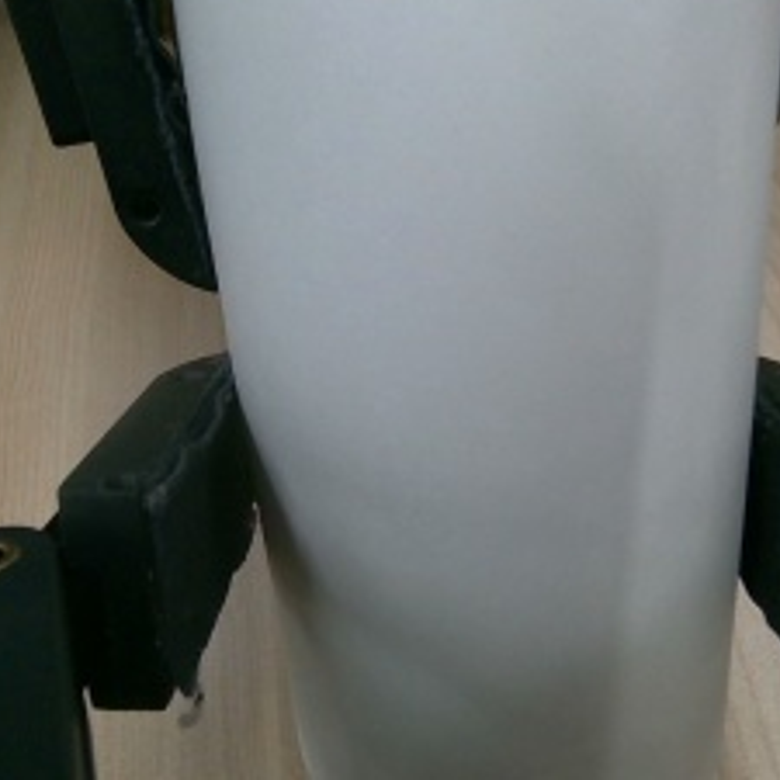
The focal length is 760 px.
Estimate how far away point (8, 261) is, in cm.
22.2
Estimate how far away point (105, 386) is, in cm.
19.5
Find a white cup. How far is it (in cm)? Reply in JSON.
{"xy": [483, 112], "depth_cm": 5.6}
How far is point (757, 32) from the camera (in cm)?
6.0
